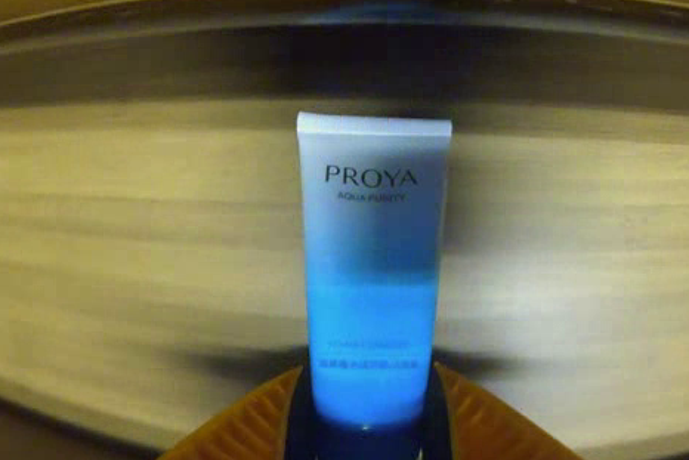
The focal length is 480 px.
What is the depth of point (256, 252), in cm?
18.2
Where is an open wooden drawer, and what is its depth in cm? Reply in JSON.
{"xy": [39, 256], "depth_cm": 18.5}
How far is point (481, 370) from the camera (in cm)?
16.9
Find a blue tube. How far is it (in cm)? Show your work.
Position in the image: (371, 286)
Edge pixels: (307, 299), (435, 306)
Span in the image = sqrt((435 - 307)^2 + (306 - 299)^2) = 128 px
True span: about 3.1 cm
Distance = focal length * true span / span in the image = 480 * 3.1 / 128 = 11.6 cm
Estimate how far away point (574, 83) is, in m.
0.18
